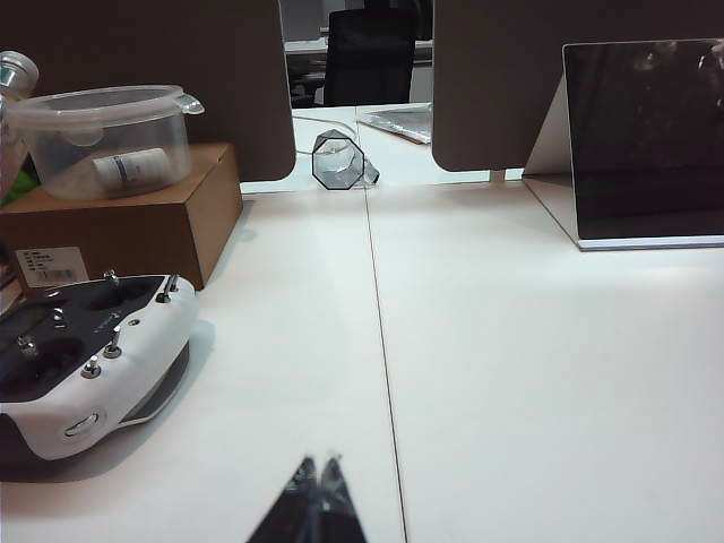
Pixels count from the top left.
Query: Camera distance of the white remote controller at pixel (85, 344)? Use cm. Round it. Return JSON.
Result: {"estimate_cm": 33}
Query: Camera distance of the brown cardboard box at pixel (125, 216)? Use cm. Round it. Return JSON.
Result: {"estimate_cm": 46}
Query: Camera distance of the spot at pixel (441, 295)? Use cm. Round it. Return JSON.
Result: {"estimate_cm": 47}
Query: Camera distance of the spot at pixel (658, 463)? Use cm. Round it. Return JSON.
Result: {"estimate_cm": 30}
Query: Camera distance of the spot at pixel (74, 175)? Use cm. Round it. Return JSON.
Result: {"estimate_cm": 46}
